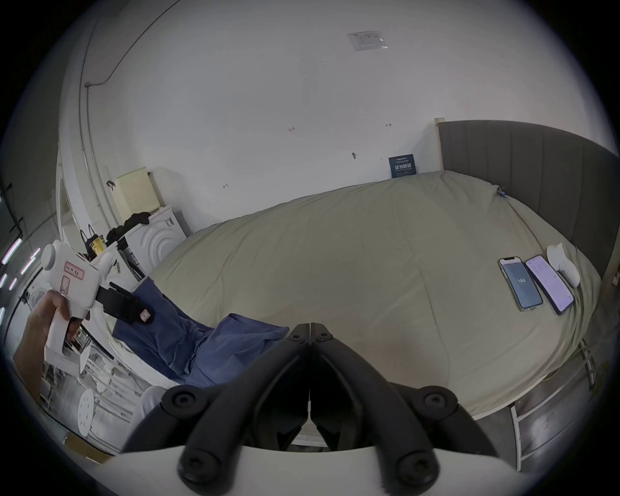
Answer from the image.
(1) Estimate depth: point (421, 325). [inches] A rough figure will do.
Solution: About 10 in.
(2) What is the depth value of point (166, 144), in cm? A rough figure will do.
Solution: About 114 cm.
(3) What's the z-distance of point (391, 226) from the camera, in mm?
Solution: About 531 mm.
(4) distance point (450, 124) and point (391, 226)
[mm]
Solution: About 798 mm.
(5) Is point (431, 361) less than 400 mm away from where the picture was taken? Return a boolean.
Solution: True
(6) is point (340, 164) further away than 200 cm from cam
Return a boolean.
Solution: False
